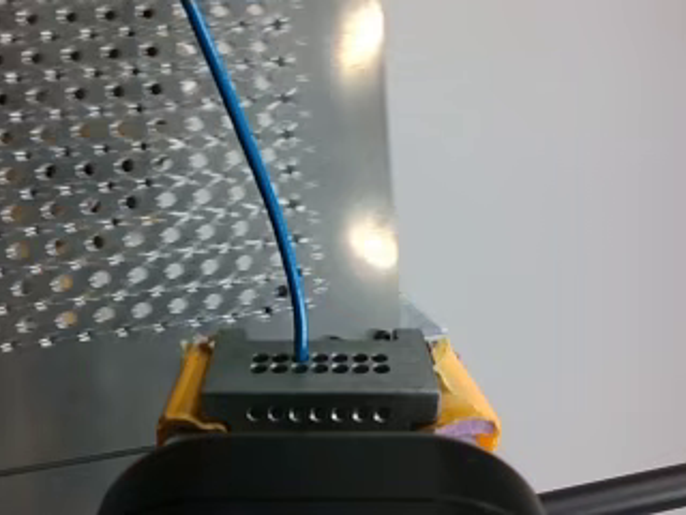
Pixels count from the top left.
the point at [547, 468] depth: 46.7 cm
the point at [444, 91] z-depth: 41.5 cm
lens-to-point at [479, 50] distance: 41.8 cm
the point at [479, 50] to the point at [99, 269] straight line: 26.8 cm
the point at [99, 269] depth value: 34.8 cm
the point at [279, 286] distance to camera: 37.6 cm
